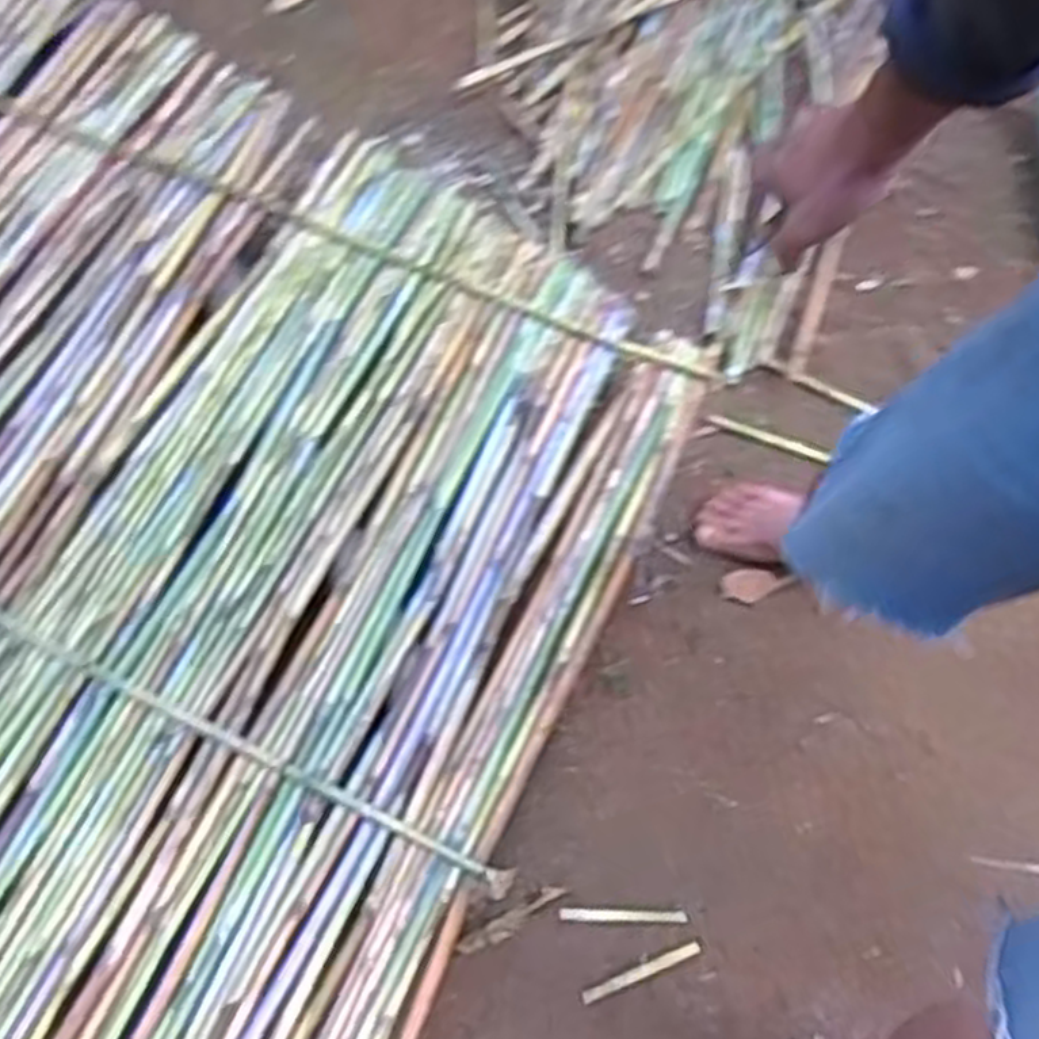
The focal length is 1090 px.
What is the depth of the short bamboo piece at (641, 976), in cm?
109.1
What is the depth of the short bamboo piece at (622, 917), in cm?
111.5
